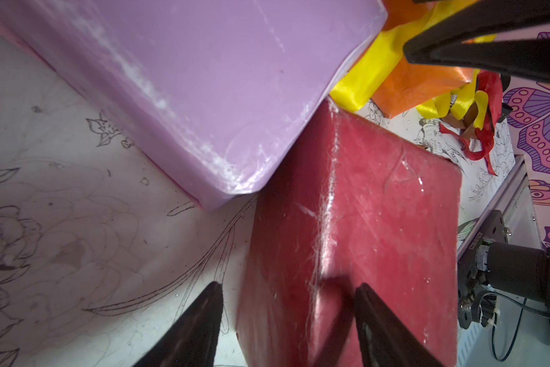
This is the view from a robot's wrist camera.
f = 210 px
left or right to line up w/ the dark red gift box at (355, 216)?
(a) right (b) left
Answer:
(a)
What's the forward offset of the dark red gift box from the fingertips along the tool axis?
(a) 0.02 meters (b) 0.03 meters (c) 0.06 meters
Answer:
(a)
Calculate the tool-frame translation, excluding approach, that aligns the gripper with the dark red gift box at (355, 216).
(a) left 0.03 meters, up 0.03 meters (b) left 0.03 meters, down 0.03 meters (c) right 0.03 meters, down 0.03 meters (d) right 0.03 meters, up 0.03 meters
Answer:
(d)
